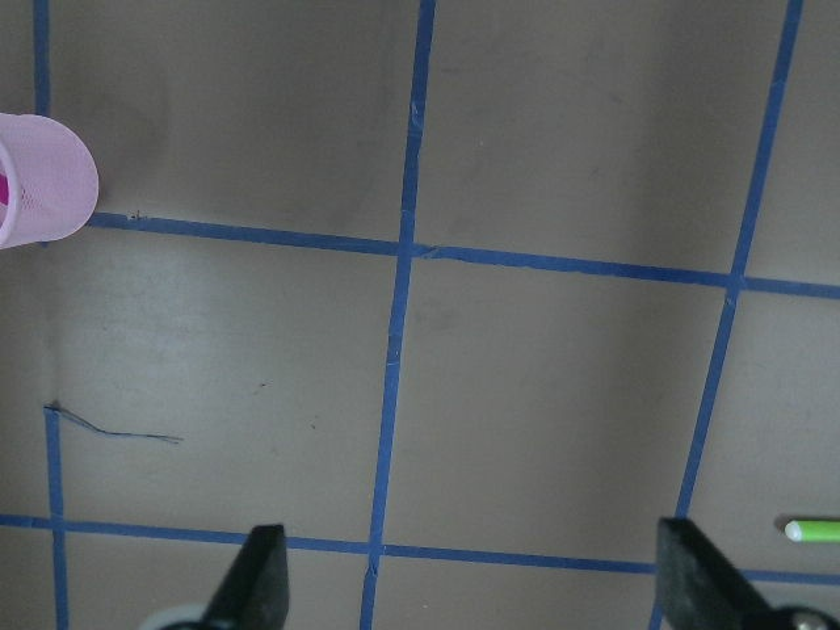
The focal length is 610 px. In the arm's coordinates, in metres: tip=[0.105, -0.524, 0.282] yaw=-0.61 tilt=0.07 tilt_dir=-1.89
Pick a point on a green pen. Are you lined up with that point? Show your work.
Green pen: at (797, 530)
Where the gripper would land: (431, 324)
Offset right in the picture ≈ 0.287 m
Offset up in the picture ≈ -0.177 m
Picture right, in the arm's axes = (cos(yaw), sin(yaw)) = (cos(-0.61), sin(-0.61)) = (0.820, -0.573)
Picture up, in the arm's axes = (-sin(yaw), cos(yaw)) = (0.573, 0.820)
Move = offset right × picture right + offset up × picture up = 0.287 × (0.820, -0.573) + (-0.177) × (0.573, 0.820) = (0.134, -0.310) m
Goal = tip + move = (0.105, -0.524) + (0.134, -0.310) = (0.239, -0.834) m
Distance to move = √(0.134² + (-0.310)²) = 0.338 m
Lined up (within 0.02 m)? 0.338 ≥ 0.02, so no
